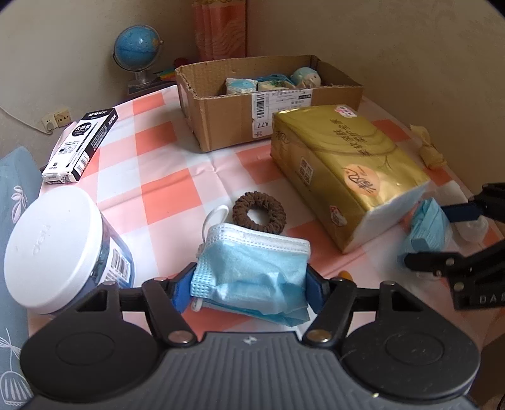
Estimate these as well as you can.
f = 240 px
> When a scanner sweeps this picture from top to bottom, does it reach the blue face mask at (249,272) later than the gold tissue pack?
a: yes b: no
a: yes
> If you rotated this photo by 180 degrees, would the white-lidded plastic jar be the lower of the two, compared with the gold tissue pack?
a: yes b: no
b: no
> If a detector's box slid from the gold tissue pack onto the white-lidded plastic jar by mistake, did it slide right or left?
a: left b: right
a: left
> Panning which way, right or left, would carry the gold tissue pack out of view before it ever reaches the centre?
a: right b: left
b: left
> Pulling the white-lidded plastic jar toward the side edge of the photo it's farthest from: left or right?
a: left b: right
b: right
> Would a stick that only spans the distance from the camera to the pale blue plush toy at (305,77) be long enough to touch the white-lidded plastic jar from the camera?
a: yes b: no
a: yes
